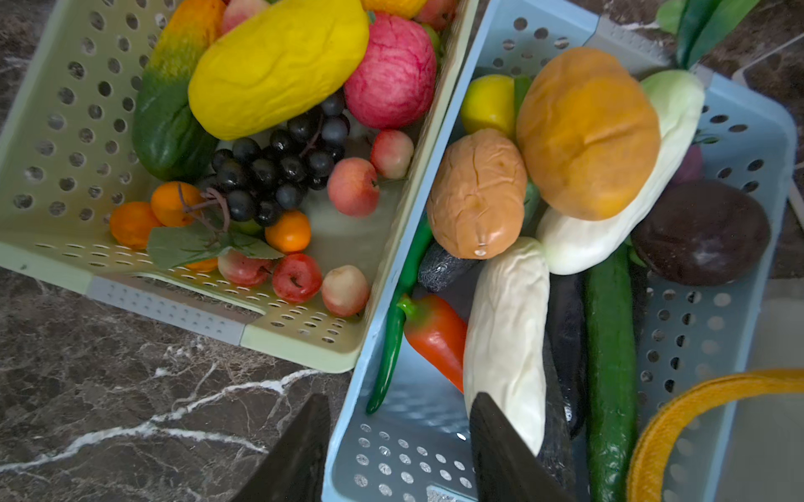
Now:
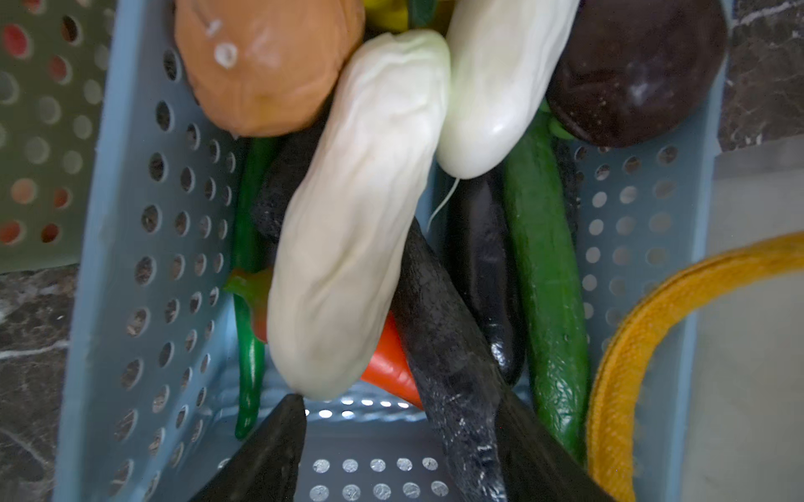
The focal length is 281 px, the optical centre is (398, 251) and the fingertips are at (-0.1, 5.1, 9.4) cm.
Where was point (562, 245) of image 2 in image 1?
[625, 343]
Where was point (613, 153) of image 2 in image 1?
[678, 286]
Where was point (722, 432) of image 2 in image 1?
out of view
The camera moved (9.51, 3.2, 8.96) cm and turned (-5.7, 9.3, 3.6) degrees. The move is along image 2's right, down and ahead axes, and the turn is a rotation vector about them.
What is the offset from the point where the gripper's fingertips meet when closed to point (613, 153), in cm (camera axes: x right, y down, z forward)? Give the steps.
In image 1: (678, 286)
Lens distortion: small, but non-square pixels can throw off triangulation
Estimated depth ≈ 15.4 cm
Right of the camera ≈ 11.8 cm
Down from the camera ≈ -5.1 cm
From the fingertips = (right, down, depth) - fingertips = (11.8, -5.1, 15.4) - (-0.1, 5.1, 9.4) = (11.9, -10.2, 6.0) cm
Between the fingers? no
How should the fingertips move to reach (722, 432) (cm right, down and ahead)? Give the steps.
In image 1: out of view, so can't triangulate
Estimated depth ≈ 10.6 cm
Right of the camera ≈ 12.3 cm
Down from the camera ≈ 6.4 cm
From the fingertips = (right, down, depth) - fingertips = (12.3, 6.4, 10.6) - (-0.1, 5.1, 9.4) = (12.4, 1.3, 1.2) cm
Between the fingers? no
